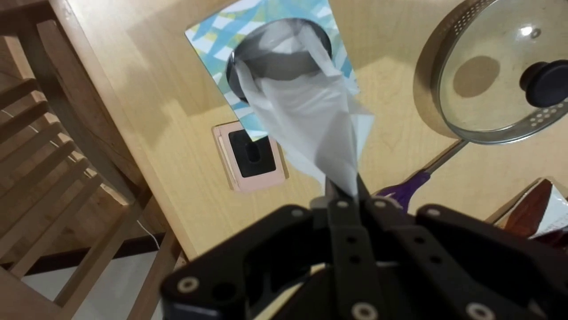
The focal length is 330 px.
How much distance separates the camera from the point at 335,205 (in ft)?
0.42

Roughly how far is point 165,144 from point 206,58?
0.739 ft

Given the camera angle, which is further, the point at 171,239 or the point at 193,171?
the point at 171,239

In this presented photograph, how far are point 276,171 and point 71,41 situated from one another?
0.30 meters

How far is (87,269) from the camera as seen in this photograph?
627 millimetres

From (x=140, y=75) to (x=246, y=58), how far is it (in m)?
0.21

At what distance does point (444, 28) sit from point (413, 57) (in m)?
0.05

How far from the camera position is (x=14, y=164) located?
56.4 cm

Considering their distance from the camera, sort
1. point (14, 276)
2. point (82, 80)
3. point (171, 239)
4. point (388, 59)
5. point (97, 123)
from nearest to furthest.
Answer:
point (388, 59), point (14, 276), point (171, 239), point (82, 80), point (97, 123)

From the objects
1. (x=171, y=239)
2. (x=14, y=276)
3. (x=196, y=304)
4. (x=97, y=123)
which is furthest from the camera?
(x=97, y=123)

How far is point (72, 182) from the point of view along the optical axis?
664mm

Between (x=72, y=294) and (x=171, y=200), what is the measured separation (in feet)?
0.93

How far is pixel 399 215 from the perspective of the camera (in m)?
0.12

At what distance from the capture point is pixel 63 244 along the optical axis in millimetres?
1567

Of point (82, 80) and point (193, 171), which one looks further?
point (82, 80)

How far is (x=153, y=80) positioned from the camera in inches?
15.92

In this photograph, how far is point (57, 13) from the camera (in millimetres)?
360

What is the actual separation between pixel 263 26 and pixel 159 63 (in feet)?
0.64

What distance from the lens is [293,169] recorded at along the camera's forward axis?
0.49 m

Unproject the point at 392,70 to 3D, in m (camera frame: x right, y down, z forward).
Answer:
(0.136, -0.116, 0.418)

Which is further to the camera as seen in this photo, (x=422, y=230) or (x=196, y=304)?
(x=422, y=230)

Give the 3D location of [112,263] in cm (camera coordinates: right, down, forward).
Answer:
(-79.4, 47.0, 148.6)

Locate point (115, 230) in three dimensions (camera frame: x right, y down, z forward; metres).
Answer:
(-0.370, 0.152, 0.705)
